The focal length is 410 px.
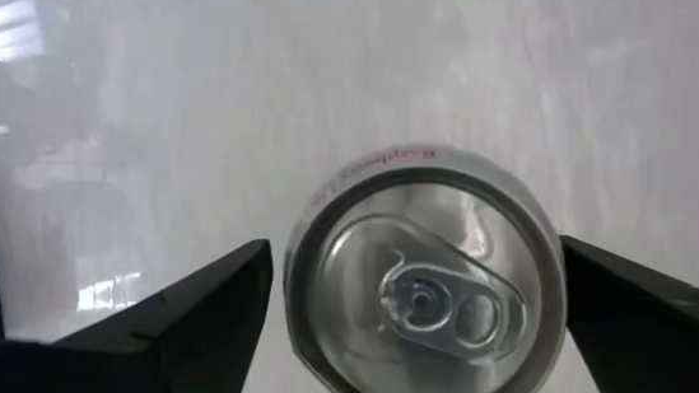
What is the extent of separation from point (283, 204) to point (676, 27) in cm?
19.9

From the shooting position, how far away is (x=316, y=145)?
0.204 meters

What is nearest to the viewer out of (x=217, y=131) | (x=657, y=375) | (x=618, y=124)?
(x=657, y=375)

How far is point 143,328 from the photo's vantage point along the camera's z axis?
6.4 centimetres

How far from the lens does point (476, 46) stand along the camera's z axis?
0.190 metres

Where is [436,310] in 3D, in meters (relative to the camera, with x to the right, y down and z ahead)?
(0.018, 0.024, 0.087)

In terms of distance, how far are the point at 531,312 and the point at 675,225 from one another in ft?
0.467

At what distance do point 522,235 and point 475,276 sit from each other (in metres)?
0.014

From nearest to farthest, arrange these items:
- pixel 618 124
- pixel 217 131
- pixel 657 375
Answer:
pixel 657 375, pixel 618 124, pixel 217 131

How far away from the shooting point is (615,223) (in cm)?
18.2

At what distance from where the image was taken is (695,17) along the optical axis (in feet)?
0.572

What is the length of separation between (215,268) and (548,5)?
0.608 feet

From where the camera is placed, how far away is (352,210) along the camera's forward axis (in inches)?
3.56

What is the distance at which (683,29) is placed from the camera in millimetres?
175

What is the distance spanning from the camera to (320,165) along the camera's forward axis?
8.02 inches

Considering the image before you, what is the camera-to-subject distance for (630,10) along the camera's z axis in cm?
17.9

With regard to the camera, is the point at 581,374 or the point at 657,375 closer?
the point at 657,375

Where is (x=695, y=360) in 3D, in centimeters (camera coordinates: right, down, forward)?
(5.4, 2.6, 6.1)

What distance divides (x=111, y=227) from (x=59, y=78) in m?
0.084

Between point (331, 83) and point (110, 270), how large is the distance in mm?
152

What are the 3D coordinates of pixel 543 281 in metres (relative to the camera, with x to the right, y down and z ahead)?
(0.042, 0.018, 0.087)

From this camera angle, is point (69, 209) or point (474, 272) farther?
point (69, 209)

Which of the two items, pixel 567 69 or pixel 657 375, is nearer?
pixel 657 375
